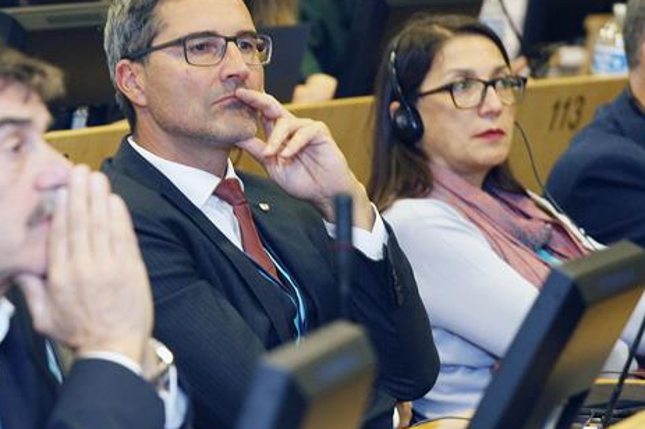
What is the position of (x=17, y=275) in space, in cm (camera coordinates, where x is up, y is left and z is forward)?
(-7, 34, 363)

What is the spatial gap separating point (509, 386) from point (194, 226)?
1572 mm

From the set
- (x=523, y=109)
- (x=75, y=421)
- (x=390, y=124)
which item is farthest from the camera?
(x=523, y=109)

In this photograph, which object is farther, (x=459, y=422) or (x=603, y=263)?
(x=459, y=422)

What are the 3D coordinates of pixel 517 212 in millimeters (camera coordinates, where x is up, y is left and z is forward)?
(4, -377, 6241)

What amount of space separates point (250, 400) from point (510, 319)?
115 inches

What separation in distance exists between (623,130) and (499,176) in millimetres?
686

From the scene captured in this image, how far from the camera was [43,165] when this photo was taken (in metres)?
3.59

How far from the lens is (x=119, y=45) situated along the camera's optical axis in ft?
17.6

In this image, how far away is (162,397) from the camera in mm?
3824

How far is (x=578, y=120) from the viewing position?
25.2 ft

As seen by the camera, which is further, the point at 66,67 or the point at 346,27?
the point at 346,27

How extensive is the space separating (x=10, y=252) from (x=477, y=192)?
2541 millimetres

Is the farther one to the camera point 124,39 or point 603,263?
point 124,39

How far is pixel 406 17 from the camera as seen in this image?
718 cm

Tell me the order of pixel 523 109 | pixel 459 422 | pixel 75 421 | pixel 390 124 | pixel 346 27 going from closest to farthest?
1. pixel 75 421
2. pixel 459 422
3. pixel 390 124
4. pixel 523 109
5. pixel 346 27

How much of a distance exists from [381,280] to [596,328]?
156cm

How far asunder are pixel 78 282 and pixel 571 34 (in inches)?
231

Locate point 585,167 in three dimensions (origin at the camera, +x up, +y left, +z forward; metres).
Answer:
(0.10, -0.55, 6.70)

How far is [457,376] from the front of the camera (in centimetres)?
570

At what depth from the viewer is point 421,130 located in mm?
5924

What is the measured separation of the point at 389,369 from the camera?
16.9 feet

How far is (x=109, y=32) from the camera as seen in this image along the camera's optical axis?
5.42 metres
